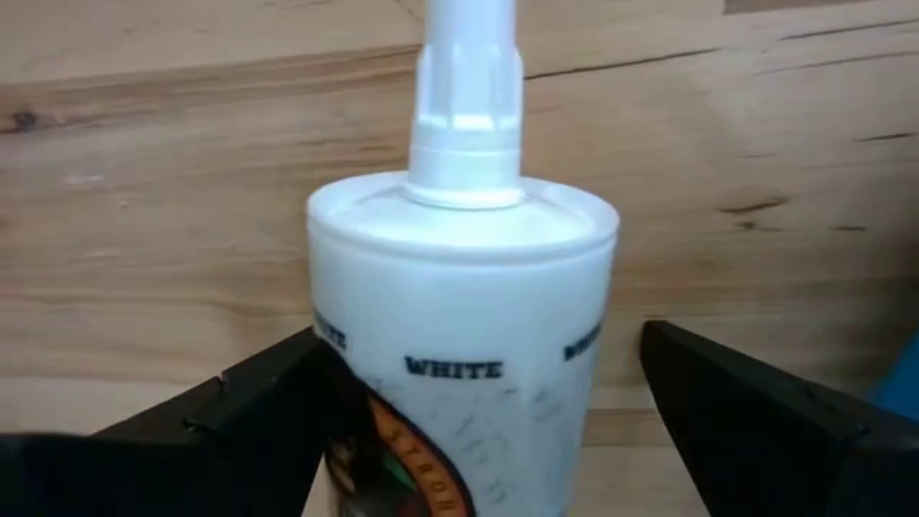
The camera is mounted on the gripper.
**Question:** Estimate how far the white shoulder at 463,273 sits to the left or right of the gripper tips. (in centimetres)
**Answer:** 1.0 cm to the left

**Question:** How far above or below the gripper's pointing line does the white shoulder at 463,273 sit in the in-hand camera?
(A) 3.1 cm down
(B) 3.1 cm up
**Answer:** (B)

